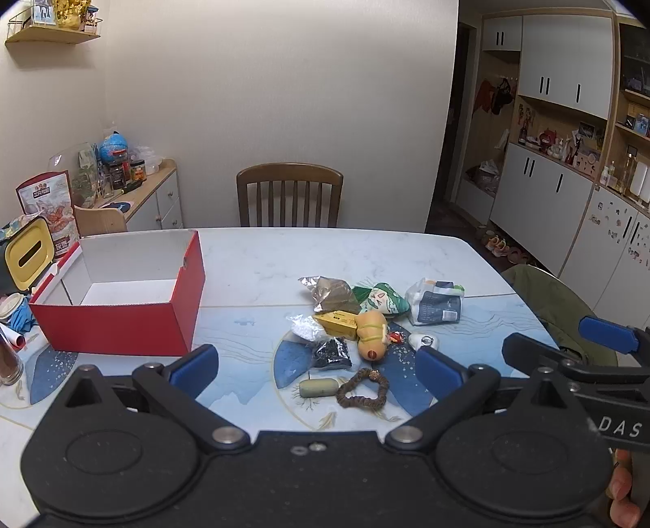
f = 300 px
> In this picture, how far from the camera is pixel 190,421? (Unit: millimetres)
The camera is 62 millimetres from pixel 190,421.
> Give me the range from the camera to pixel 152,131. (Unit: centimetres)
It's roughly 109.5 centimetres from the lens.
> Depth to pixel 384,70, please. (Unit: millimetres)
Estimated at 1098 millimetres.
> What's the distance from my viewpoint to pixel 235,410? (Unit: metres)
Somewhere near 0.358 metres.
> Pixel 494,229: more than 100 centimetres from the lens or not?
yes
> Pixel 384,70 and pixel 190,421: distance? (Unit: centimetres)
About 144.7 centimetres, straight-line.
